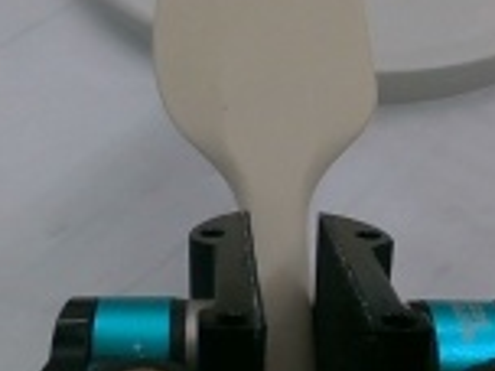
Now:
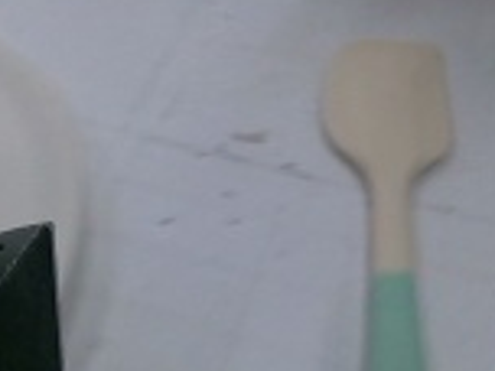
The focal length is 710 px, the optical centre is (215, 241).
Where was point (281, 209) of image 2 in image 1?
out of view
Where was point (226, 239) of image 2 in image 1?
out of view
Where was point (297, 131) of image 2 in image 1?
out of view
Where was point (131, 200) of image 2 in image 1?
out of view
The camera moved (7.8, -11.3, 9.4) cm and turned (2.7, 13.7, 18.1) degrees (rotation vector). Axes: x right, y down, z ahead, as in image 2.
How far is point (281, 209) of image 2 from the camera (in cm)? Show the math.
In image 1: out of view, so can't triangulate
Estimated depth ≈ 20.9 cm
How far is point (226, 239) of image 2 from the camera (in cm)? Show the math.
In image 1: out of view, so can't triangulate
Estimated depth ≈ 20.2 cm
